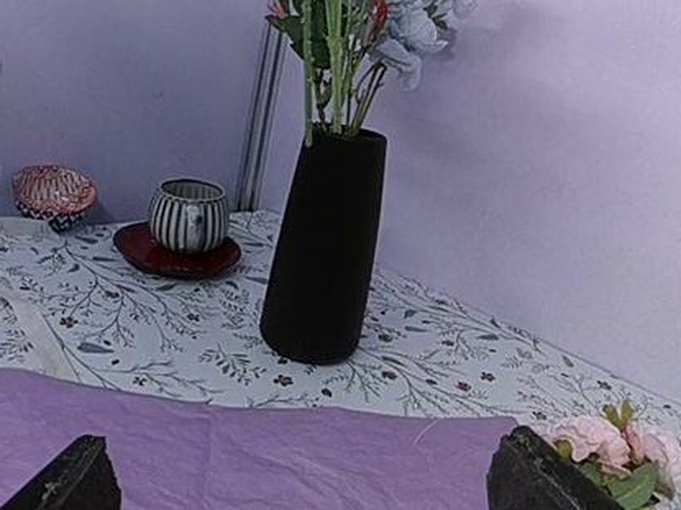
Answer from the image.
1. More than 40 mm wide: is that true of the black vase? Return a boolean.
True
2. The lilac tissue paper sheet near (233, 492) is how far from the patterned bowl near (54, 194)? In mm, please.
About 497 mm
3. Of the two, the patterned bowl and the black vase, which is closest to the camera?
The black vase
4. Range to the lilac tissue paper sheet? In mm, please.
About 322 mm
